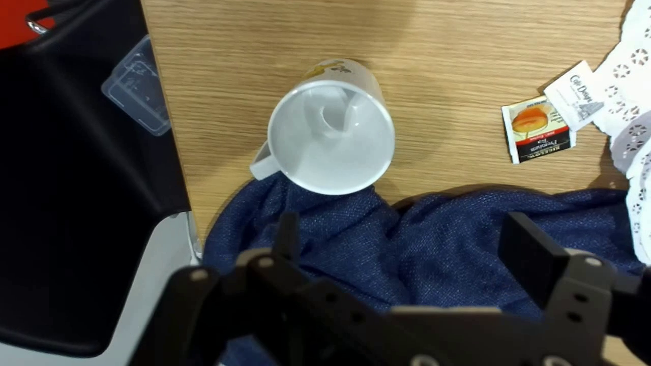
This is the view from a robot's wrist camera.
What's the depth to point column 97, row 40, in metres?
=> Roughly 0.593 m.
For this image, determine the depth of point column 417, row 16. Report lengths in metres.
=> Roughly 0.302 m.
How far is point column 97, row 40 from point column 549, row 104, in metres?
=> About 0.640 m.
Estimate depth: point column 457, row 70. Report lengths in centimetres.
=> Maybe 32.4 cm.
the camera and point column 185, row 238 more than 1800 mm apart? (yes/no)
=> No.
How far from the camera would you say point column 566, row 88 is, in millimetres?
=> Approximately 320 mm.
